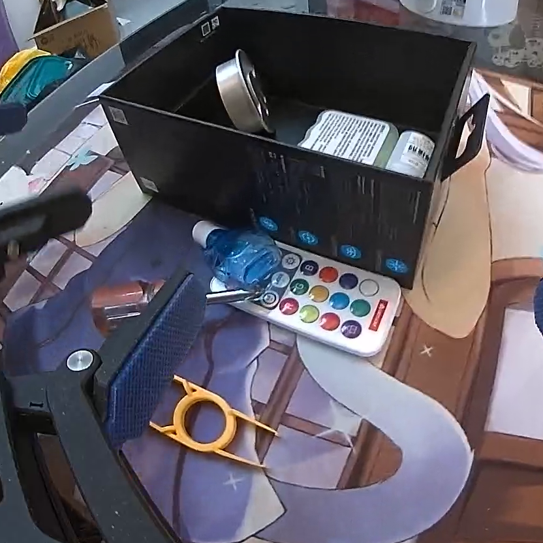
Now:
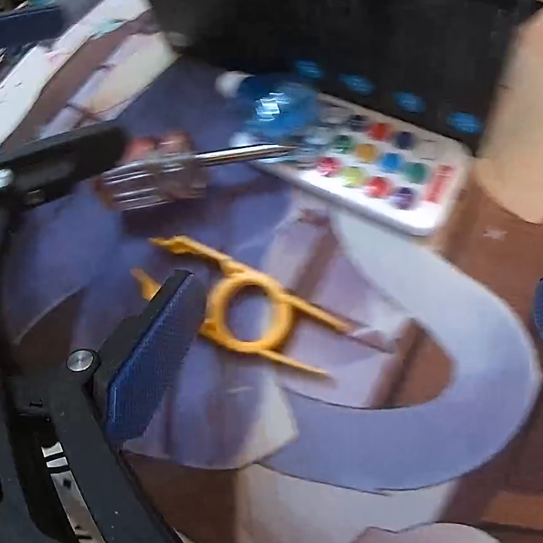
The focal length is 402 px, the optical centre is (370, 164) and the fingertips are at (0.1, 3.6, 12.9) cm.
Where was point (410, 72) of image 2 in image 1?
[351, 230]
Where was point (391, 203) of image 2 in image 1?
[342, 333]
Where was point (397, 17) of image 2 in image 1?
[338, 190]
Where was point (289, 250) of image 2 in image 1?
[261, 372]
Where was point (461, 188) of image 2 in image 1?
[397, 317]
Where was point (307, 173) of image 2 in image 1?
[273, 311]
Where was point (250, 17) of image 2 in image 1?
[214, 179]
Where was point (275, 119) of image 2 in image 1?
[241, 268]
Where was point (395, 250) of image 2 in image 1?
[347, 368]
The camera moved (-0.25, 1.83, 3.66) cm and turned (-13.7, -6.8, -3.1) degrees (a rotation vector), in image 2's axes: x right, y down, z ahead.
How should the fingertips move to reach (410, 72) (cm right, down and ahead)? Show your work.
In image 1: (351, 230)
Lens distortion: small
Without the rotation = (351, 230) rotated by (13.7, 6.8, 3.1) degrees = (398, 133)
Parallax in y = 133 - 72 = 61 px
Pixels from centre = 133 - 164 = -31 px
Depth = (focal length · move down - pixels from centre · move ahead) / parallax = (402 · 1.83 - (-31) · 3.66) / 61 = (735.66 - (-113.46)) / 61 = 849.12 / 61 = 13.9 cm
Right of the camera = (x - centre x) · depth / focal length = (410 - 370) · 13.9 / 402 = 1.4 cm
Down from the camera = (y - centre y) · depth / focal length = (72 - 164) · 13.9 / 402 = -3.2 cm
Offset = (right, down, depth) - fingertips = (1.4, -3.2, 13.9) - (0.1, 3.6, 12.9) = (1.3, -6.8, 1.0) cm
If I closed now, would that point be between the fingertips? no
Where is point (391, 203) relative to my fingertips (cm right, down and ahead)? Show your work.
In image 1: (342, 333)
Lens distortion: too large to triangulate
Estimated depth ≈ 13.5 cm
Right of the camera = (x - centre x) · depth / focal length = (391 - 370) · 13.5 / 402 = 0.7 cm
Down from the camera = (y - centre y) · depth / focal length = (203 - 164) · 13.5 / 402 = 1.3 cm
Offset = (right, down, depth) - fingertips = (0.7, 1.3, 13.5) - (0.1, 3.6, 12.9) = (0.6, -2.3, 0.6) cm
If I closed now, would that point be between the fingertips? no
